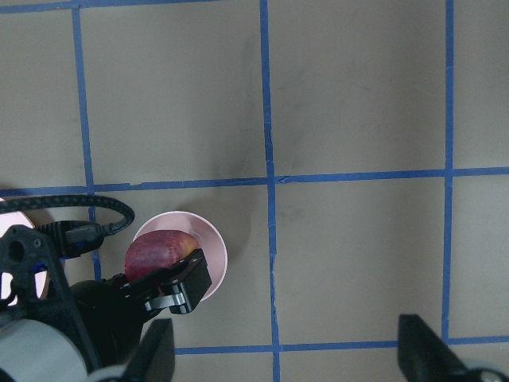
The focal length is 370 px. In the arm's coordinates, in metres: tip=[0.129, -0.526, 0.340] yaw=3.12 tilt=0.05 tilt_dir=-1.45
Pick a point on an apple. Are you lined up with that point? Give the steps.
Apple: pixel (156, 250)
Where the gripper would land: (269, 222)
Gap right in the picture: about -0.114 m
Gap up in the picture: about -0.007 m
Picture right, in the arm's axes = (cos(yaw), sin(yaw)) = (cos(3.12), sin(3.12)) = (-1.000, 0.022)
Picture up, in the arm's axes = (-sin(yaw), cos(yaw)) = (-0.022, -1.000)
Move = gap right * picture right + gap up * picture up = -0.114 * (-1.000, 0.022) + (-0.007) * (-0.022, -1.000) = (0.114, 0.004) m
Goal = tip + move = (0.129, -0.526) + (0.114, 0.004) = (0.243, -0.522) m
Length of the move = sqrt(0.114^2 + 0.004^2) = 0.114 m
Lined up (within 0.02 m)? 0.114 >= 0.02, so no
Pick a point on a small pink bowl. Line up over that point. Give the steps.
Small pink bowl: pixel (189, 223)
Where the gripper would land: (269, 222)
Gap right in the picture: about -0.101 m
Gap up in the picture: about 0.005 m
Picture right, in the arm's axes = (cos(yaw), sin(yaw)) = (cos(3.12), sin(3.12)) = (-1.000, 0.022)
Picture up, in the arm's axes = (-sin(yaw), cos(yaw)) = (-0.022, -1.000)
Move = gap right * picture right + gap up * picture up = -0.101 * (-1.000, 0.022) + 0.005 * (-0.022, -1.000) = (0.101, -0.007) m
Goal = tip + move = (0.129, -0.526) + (0.101, -0.007) = (0.230, -0.533) m
Length of the move = sqrt(0.101^2 + (-0.007)^2) = 0.101 m
Lined up before the move (within 0.02 m)? 0.101 >= 0.02, so no
